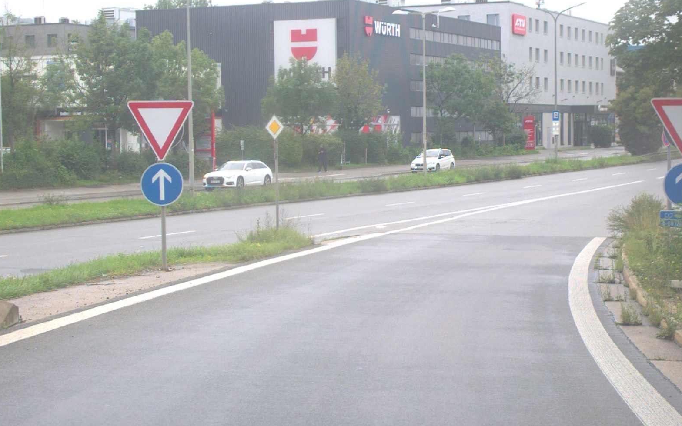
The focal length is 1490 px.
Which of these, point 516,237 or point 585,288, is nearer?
point 585,288

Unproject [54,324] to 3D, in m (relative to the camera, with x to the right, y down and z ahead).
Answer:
(-3.10, 1.19, 16.14)

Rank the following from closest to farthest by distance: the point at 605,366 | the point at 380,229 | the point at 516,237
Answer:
the point at 605,366 < the point at 516,237 < the point at 380,229

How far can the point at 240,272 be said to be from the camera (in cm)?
2482

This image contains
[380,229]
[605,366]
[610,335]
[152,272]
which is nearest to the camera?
[605,366]

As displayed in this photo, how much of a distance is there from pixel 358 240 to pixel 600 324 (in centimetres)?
1792

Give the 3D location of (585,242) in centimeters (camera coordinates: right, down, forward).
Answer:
(577, 70, 3514)

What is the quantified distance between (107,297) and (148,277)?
3.95 meters

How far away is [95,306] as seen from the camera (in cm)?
1877

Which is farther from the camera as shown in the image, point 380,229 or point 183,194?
point 380,229

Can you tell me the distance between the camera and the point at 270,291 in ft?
70.2

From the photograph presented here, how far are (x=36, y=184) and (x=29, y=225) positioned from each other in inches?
1205

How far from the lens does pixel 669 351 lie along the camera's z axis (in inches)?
578

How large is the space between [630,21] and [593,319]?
909 cm

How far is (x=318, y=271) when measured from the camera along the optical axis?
25.4m

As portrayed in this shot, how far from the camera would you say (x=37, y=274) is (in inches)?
994

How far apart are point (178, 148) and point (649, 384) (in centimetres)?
1516

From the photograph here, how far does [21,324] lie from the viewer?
1570 cm

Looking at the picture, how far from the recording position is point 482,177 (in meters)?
74.6

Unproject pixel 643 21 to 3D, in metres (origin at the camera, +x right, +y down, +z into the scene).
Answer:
(5.24, -3.29, 25.82)

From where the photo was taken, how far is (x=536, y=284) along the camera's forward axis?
23.4 metres

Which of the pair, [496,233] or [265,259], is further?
[496,233]

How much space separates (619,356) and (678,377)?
1601 millimetres
